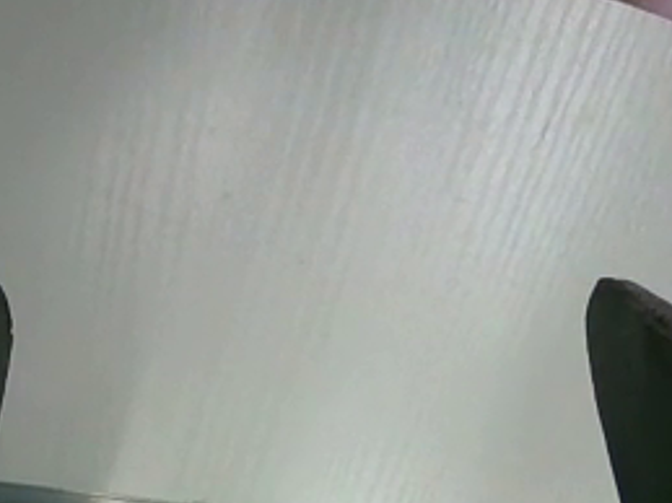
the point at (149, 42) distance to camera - 251 millimetres
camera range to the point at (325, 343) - 301 millimetres
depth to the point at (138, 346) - 292 millimetres
